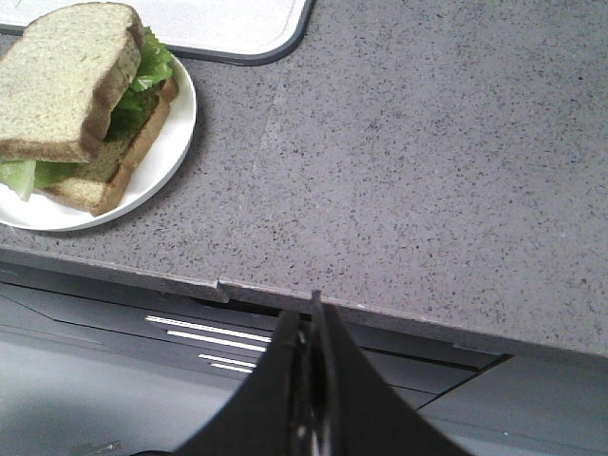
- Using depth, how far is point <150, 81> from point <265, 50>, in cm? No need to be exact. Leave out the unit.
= 11
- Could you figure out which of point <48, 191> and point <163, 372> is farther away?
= point <163, 372>
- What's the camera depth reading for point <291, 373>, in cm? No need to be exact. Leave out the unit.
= 8
